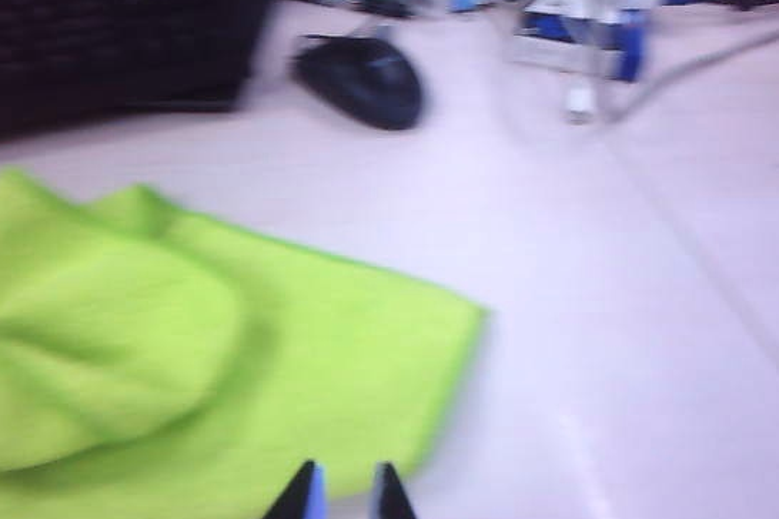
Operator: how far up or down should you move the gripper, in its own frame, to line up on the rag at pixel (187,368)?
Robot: Down: 0.080 m.
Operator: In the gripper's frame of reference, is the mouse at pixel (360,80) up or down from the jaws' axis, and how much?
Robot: Down: 0.043 m.
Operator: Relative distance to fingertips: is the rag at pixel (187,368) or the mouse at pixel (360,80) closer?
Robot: The rag.
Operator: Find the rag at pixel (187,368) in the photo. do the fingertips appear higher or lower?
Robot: Lower.
